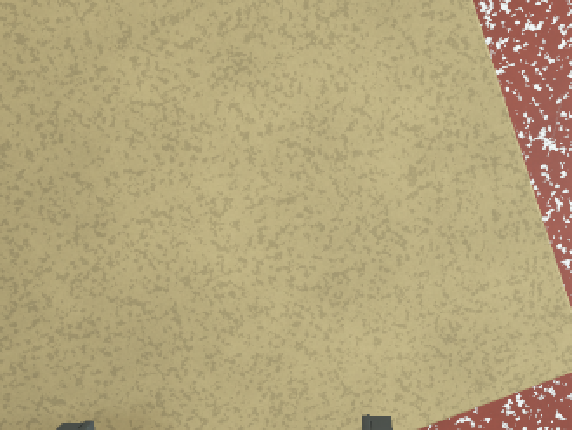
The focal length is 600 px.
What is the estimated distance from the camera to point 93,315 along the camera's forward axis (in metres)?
0.19

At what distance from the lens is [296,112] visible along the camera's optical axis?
182 mm

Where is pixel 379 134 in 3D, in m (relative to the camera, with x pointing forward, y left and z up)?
(0.181, -0.028, 0.024)

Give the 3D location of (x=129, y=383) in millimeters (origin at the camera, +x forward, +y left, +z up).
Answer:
(188, 47, -52)

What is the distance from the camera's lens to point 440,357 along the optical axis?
0.591 feet

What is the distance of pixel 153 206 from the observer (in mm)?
186

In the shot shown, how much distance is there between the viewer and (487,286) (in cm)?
17.9

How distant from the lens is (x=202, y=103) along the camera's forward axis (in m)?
0.18

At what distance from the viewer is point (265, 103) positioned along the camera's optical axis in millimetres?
183

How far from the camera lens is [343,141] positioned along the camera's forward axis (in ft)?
0.59
